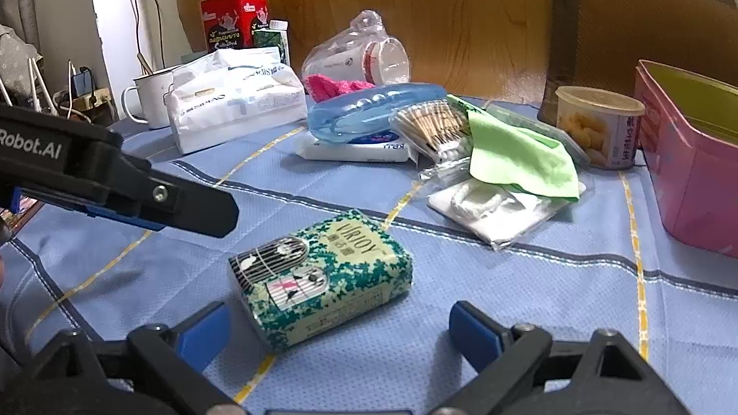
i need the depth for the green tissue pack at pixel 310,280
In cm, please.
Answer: 16.2 centimetres
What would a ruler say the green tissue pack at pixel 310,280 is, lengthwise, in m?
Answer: 0.074 metres
